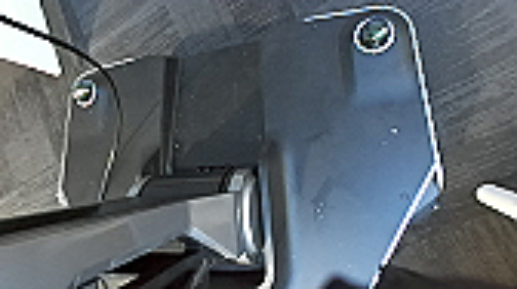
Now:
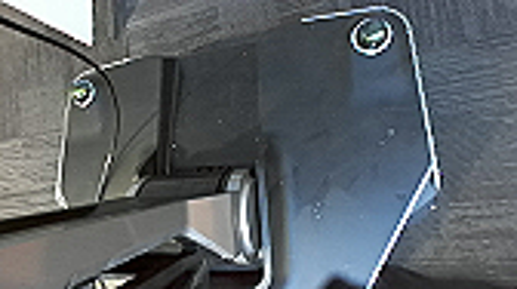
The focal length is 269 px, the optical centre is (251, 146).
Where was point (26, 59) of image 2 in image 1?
[4, 115]
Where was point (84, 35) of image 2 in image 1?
[51, 66]
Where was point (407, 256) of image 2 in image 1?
hidden
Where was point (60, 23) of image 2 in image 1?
[25, 57]
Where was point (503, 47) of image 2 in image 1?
out of view
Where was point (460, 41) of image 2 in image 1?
out of view
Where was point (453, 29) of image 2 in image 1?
out of view
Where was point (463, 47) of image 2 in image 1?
out of view
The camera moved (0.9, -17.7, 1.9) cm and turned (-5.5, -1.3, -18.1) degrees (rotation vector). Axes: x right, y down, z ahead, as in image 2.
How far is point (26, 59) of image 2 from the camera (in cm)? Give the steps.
Same point in image 1: (4, 115)
Lens distortion: small
Without the rotation = (4, 115) rotated by (5.5, 1.3, 18.1) degrees = (34, 14)
Parallax in y = 14 − 59 = -45 px
Pixels from centre = 14 − 146 = -132 px
Depth = (focal length × move down − pixels from centre × move ahead) ÷ parallax = (269 × (-17.7) − (-132) × 1.9) ÷ (-45) = (-4761.3 − (-250.8)) ÷ (-45) = -4510.5 ÷ (-45) = 100.2 cm
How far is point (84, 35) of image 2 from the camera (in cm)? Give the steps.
Same point in image 1: (51, 66)
Lens distortion: small
Without the rotation = (51, 66) rotated by (5.5, 1.3, 18.1) degrees = (91, -21)
Parallax in y = -21 − 35 = -56 px
Pixels from centre = -21 − 146 = -167 px
Depth = (focal length × move down − pixels from centre × move ahead) ÷ parallax = (269 × (-17.7) − (-167) × 1.9) ÷ (-56) = (-4761.3 − (-317.3)) ÷ (-56) = -4444 ÷ (-56) = 79.4 cm
